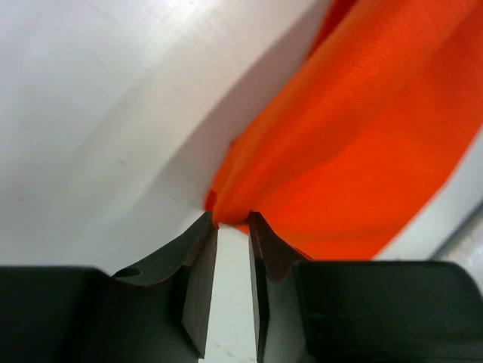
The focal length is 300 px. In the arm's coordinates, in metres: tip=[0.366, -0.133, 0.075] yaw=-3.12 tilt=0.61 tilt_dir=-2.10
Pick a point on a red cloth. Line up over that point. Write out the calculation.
Red cloth: at (389, 71)
Where the gripper would land: (230, 215)
Error right in the image ≈ 0.075 m
Error up in the image ≈ 0.069 m
Image right, in the arm's axes = (cos(yaw), sin(yaw)) = (cos(-3.12), sin(-3.12)) = (-1.000, -0.022)
Image up, in the arm's axes = (-sin(yaw), cos(yaw)) = (0.022, -1.000)
Move = error right · image right + error up · image up = 0.075 · (-1.000, -0.022) + 0.069 · (0.022, -1.000) = (-0.073, -0.071) m
Target = tip + move = (0.366, -0.133) + (-0.073, -0.071) = (0.293, -0.204) m
Length of the move = √((-0.073)² + (-0.071)²) = 0.102 m
Lined up before the move (within 0.02 m)? 0.102 ≥ 0.02, so no
